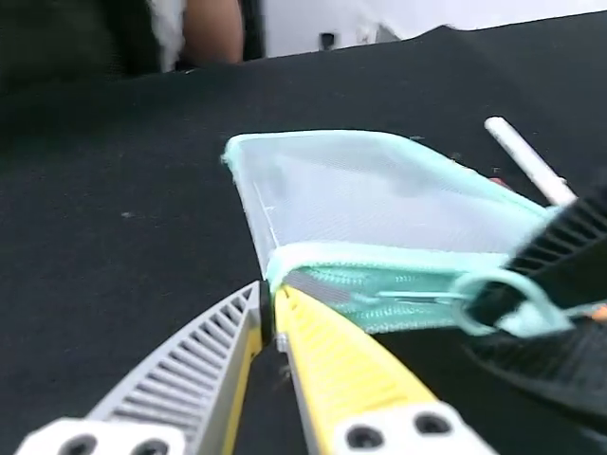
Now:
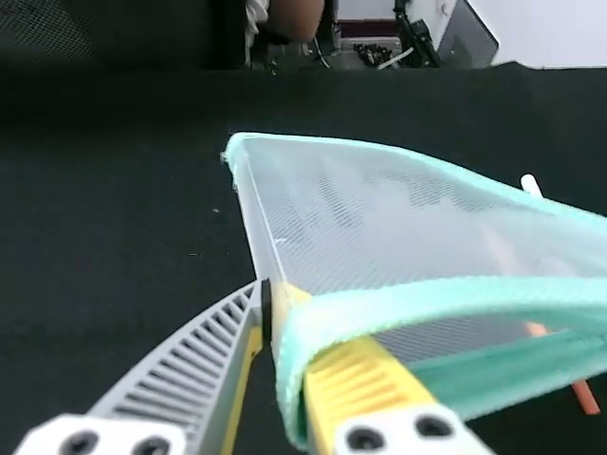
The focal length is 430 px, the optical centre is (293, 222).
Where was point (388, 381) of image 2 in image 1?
on the gripper
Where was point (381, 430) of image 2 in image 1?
on the gripper
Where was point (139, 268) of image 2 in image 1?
[46, 280]
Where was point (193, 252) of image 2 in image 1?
[121, 250]
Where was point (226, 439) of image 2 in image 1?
on the gripper
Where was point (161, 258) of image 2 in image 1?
[77, 263]
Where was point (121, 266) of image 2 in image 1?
[21, 281]
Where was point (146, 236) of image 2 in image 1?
[57, 240]
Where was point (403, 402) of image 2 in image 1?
on the gripper
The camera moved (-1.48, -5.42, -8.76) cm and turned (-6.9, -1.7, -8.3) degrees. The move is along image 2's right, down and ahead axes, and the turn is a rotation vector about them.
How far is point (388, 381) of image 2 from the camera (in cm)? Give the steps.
In image 1: it moves with the camera, so can't triangulate
Estimated depth ~ 8.8 cm
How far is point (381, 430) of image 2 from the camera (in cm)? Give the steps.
In image 1: it moves with the camera, so can't triangulate
Estimated depth ~ 7.3 cm
